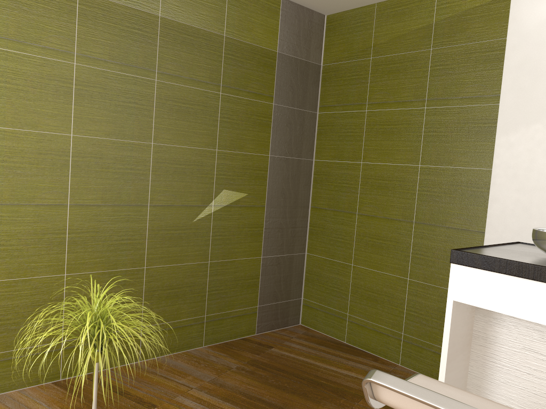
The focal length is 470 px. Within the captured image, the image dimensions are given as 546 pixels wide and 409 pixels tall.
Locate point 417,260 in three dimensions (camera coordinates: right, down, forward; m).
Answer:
(1.05, 0.41, 3.44)

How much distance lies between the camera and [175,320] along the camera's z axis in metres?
3.41

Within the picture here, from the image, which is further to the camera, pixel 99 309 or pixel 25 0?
pixel 25 0

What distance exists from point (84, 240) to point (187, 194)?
0.78 metres

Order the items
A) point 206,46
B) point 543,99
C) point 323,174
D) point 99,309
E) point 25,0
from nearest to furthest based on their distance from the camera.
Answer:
point 99,309, point 25,0, point 543,99, point 206,46, point 323,174

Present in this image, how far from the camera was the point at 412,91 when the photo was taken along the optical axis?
3.47 m

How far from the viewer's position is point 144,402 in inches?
107

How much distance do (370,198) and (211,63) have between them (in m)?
1.59

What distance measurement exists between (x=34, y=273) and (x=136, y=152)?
947 mm

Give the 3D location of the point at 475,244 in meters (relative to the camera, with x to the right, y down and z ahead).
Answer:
(1.34, 0.26, 3.12)

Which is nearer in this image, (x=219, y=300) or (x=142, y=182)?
(x=142, y=182)

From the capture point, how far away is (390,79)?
3.62 m

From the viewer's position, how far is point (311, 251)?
13.8 feet

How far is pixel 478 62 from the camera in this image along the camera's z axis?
311 cm

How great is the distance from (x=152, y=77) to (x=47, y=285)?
57.1 inches

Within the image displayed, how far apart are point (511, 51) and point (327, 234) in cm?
194

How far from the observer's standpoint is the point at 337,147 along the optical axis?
13.1 ft

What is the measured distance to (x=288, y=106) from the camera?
154 inches

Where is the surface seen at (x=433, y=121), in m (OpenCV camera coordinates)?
(1.14, -0.59, 3.35)

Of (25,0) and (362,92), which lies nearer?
(25,0)

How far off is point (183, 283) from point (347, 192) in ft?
4.97

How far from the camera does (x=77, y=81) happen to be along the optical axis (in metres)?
2.78

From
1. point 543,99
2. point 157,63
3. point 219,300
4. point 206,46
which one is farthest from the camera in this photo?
point 219,300
